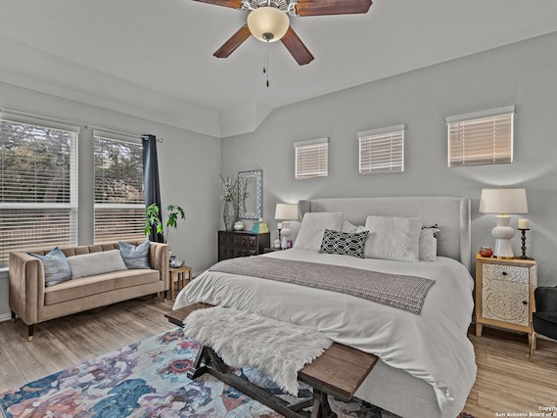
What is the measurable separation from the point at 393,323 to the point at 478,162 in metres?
2.52

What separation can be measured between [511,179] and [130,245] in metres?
4.64

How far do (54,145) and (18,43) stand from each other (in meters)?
1.14

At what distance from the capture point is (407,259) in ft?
10.2

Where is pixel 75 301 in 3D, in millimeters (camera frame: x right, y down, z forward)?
(-2163, 981, 3126)

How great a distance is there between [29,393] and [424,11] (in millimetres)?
4302

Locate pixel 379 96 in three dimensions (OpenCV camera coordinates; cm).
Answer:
(133, -149, 405)

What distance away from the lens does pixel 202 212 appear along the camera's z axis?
18.0 ft

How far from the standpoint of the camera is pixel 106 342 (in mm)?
2832

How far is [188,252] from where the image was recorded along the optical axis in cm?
523

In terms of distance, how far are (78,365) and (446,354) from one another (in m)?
2.69

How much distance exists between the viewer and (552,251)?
9.94 ft

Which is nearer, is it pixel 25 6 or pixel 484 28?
pixel 25 6

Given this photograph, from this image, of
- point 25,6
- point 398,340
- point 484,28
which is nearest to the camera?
point 398,340

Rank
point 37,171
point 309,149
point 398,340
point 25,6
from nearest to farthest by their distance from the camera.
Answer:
point 398,340, point 25,6, point 37,171, point 309,149

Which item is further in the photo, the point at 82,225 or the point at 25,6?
the point at 82,225

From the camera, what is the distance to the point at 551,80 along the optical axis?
3.03m

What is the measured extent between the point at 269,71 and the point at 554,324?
3721mm

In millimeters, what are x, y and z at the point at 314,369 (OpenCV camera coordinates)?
(188, 845, 1593)

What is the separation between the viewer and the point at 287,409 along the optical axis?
1.79 meters

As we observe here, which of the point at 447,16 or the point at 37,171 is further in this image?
the point at 37,171

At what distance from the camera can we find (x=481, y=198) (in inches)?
127

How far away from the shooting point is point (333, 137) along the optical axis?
4476 mm
